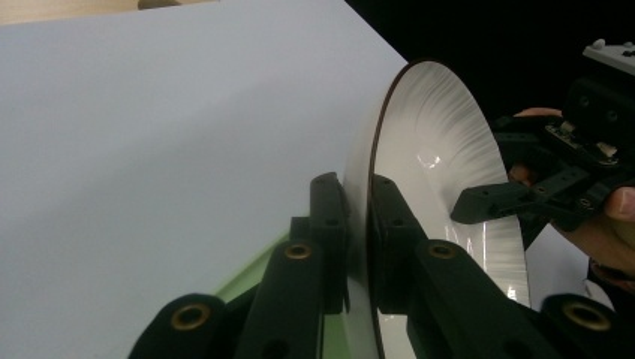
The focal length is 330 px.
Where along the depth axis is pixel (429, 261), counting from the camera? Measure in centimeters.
Somewhere near 6.5 cm.
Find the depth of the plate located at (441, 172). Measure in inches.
Somewhere near 7.9 in.
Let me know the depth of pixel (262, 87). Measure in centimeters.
Around 30.5 cm.
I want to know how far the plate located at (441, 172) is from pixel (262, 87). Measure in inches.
It comes to 7.3 in.
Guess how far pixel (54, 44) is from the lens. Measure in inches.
Looks like 9.2 in.
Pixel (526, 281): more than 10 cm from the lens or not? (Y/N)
Y
